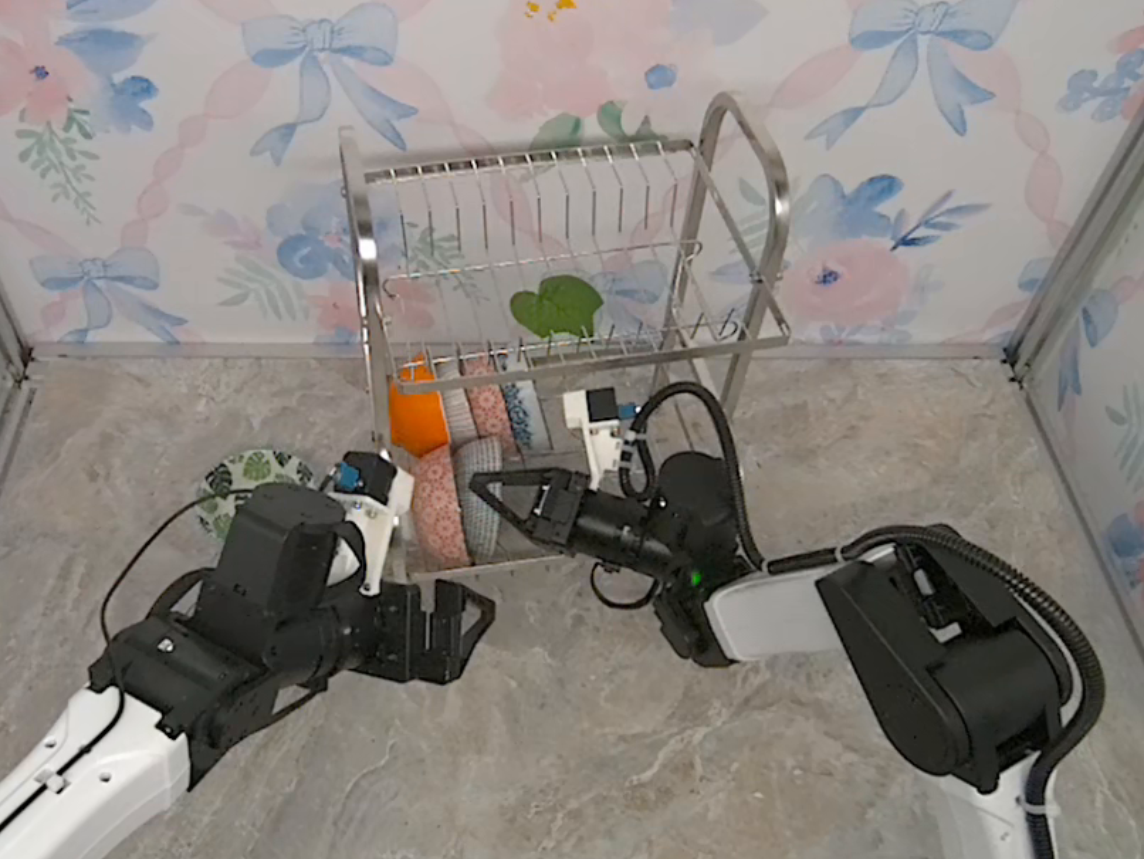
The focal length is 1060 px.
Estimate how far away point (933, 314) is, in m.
1.236
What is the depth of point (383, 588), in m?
0.693
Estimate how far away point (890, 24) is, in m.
0.975
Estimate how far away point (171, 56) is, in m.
0.998
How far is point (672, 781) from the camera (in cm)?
91.1
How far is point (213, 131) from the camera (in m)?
1.053
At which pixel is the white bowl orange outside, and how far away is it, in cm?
(420, 428), 100.9 cm
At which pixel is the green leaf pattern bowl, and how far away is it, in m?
(223, 480), 1.060 m
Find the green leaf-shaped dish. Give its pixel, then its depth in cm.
(561, 304), 88.2 cm
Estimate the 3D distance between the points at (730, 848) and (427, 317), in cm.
66.4
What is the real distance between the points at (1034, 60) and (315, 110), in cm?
68.4
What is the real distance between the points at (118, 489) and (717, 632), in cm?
63.9
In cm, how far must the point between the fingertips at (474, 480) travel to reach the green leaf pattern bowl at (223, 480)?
27.9
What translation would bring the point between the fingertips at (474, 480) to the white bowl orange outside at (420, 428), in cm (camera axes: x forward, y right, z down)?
7.5, -5.0, -4.9
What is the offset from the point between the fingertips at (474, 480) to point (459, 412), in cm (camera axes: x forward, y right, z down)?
7.0, -1.4, -6.3
